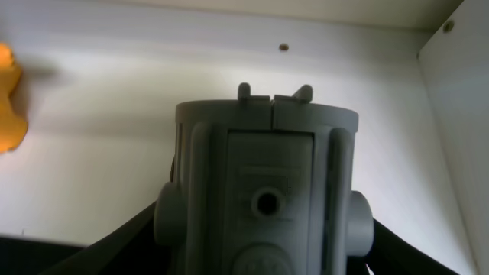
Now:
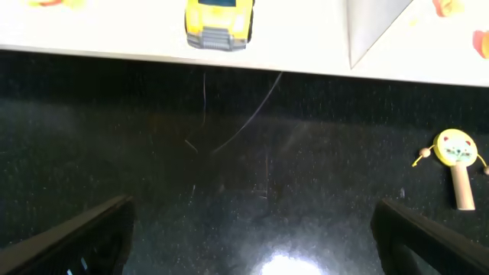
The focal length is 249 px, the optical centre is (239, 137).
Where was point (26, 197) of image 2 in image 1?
out of view
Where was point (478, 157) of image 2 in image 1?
out of view
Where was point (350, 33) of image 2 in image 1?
[469, 209]
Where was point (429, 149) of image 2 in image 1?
out of view
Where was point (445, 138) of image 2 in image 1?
out of view
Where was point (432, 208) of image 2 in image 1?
out of view
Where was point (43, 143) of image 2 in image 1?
out of view
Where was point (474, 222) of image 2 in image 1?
out of view
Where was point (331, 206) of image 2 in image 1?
out of view
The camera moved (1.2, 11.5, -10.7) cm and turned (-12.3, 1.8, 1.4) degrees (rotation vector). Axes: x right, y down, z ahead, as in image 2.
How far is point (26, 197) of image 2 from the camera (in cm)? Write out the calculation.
Match in image 1: out of view, so can't triangulate
Depth ≈ 29.4 cm
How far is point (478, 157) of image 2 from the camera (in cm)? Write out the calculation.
Match in image 1: out of view, so can't triangulate
Depth ≈ 32.4 cm
